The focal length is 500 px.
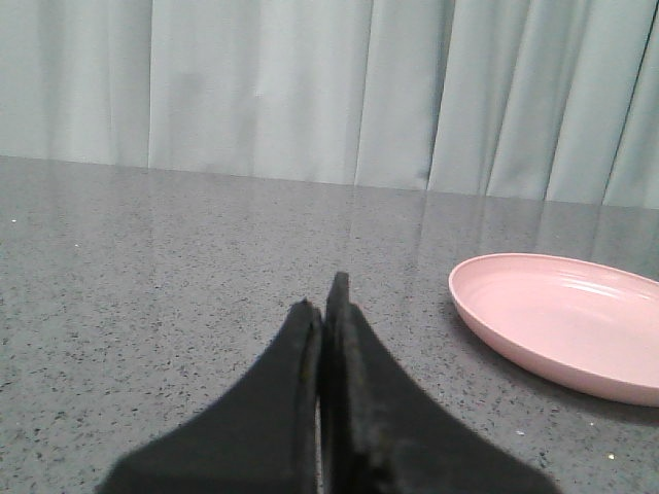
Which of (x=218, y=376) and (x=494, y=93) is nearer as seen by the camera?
(x=218, y=376)

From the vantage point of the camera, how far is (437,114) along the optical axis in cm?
75.7

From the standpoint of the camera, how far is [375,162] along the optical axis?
0.772 metres

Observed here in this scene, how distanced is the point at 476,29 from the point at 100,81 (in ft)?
1.754

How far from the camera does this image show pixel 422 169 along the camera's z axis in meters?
0.780

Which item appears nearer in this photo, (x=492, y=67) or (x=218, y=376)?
(x=218, y=376)

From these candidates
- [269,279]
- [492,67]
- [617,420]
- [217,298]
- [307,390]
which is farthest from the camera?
[492,67]

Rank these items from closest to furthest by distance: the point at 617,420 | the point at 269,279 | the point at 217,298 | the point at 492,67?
the point at 617,420, the point at 217,298, the point at 269,279, the point at 492,67

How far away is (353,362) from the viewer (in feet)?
0.299

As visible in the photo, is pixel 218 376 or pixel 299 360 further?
pixel 218 376

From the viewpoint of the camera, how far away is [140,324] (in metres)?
0.333

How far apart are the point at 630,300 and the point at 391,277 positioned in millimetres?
192

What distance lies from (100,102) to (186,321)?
0.514 metres

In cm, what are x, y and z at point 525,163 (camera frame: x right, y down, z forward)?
(30.3, -9.5, 78.9)

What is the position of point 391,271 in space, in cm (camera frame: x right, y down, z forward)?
(5.6, 4.3, 45.8)

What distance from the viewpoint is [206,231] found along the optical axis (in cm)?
52.2

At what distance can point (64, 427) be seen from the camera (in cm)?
23.9

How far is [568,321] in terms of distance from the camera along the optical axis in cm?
38.5

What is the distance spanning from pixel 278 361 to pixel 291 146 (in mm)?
689

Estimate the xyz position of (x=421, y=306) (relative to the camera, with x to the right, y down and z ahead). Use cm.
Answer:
(7.1, 6.4, 39.3)

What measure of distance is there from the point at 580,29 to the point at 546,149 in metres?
0.175

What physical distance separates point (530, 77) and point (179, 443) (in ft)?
2.576

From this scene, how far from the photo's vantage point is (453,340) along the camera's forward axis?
0.346 metres
